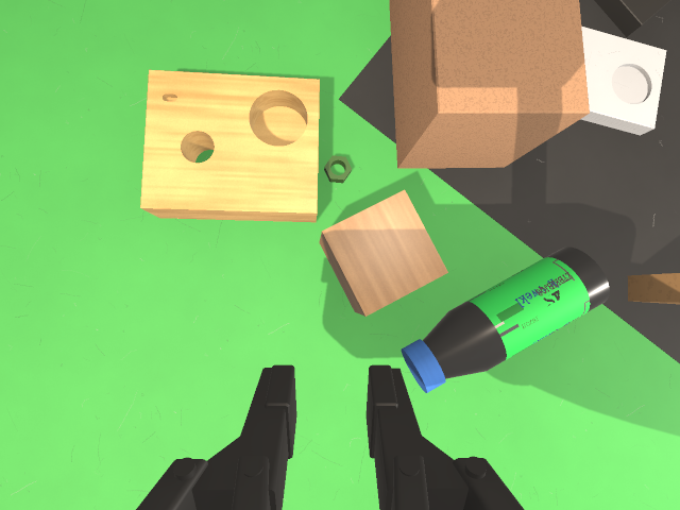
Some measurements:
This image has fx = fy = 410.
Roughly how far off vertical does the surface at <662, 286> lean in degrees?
0
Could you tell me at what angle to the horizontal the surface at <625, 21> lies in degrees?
90
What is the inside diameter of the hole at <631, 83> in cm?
3.1
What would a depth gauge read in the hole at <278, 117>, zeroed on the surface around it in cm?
2.2
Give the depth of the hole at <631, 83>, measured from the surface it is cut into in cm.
0.3
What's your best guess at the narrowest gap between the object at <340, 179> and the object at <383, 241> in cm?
2.9
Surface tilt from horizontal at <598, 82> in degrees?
0
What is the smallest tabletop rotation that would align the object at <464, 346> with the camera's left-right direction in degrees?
28
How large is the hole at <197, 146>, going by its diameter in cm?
2.0
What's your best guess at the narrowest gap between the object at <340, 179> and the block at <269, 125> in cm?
0.5
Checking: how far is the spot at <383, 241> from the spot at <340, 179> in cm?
6.8
